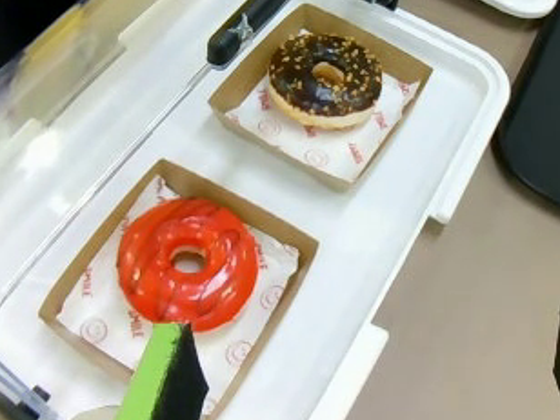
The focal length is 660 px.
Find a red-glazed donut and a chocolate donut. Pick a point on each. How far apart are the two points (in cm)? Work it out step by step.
Red-glazed donut: at (204, 297), depth ~ 39.2 cm
Chocolate donut: at (324, 79), depth ~ 52.4 cm
Difference across the image ~ 16.1 cm
Depth difference = 52.4 - 39.2 = 13.2 cm
Total distance = sqrt(difference across the image**2 + depth difference**2) = sqrt(16.1**2 + 13.2**2) = 20.8 cm
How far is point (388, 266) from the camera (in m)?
0.461
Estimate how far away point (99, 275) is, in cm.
41.6
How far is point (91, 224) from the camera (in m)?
0.439
